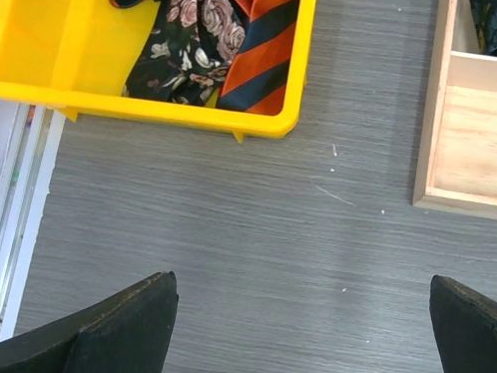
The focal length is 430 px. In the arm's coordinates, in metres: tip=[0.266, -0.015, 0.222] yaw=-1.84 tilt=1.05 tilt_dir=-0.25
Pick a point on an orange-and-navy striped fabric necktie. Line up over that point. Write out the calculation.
Orange-and-navy striped fabric necktie: at (254, 84)
Spot straight below the gripper: (311, 298)
Gap right in the picture ≈ -0.046 m
Gap up in the picture ≈ 0.171 m
Picture right, in the arm's axes = (cos(yaw), sin(yaw)) = (cos(-1.84), sin(-1.84)) = (-0.266, -0.964)
Picture up, in the arm's axes = (-sin(yaw), cos(yaw)) = (0.964, -0.266)
Move = gap right × picture right + gap up × picture up = -0.046 × (-0.266, -0.964) + 0.171 × (0.964, -0.266) = (0.177, -0.001) m
Goal = tip + move = (0.266, -0.015) + (0.177, -0.001) = (0.443, -0.016) m
Distance to move = √(0.177² + (-0.001)²) = 0.177 m
Lined up before the move (within 0.02 m)? 0.177 ≥ 0.02, so no
